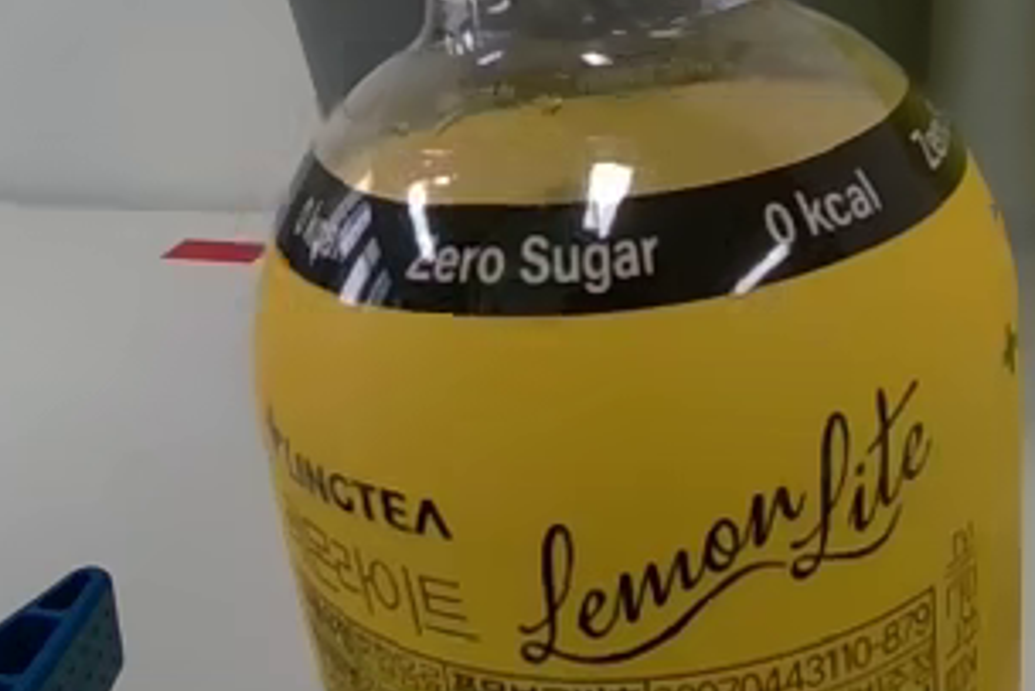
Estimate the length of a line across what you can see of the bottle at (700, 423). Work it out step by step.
Physical span ≈ 5.6 cm
Opposite edges: (263, 423), (1016, 423)
Apparent span = 1016 - 263 = 753 px
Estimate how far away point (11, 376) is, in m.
0.46
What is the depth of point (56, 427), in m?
0.42
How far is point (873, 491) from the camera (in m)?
0.09
